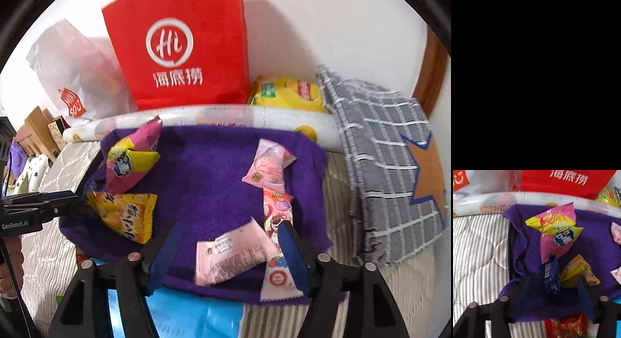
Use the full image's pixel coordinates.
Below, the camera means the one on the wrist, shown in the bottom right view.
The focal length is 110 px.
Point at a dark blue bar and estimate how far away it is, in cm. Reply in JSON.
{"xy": [551, 277], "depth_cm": 14.1}
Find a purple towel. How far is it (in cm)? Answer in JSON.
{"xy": [598, 239], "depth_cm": 26.3}
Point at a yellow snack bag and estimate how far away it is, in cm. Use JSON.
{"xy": [577, 270], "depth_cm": 16.3}
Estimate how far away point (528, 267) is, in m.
0.184
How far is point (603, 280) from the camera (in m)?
0.214
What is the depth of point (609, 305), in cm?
6.4
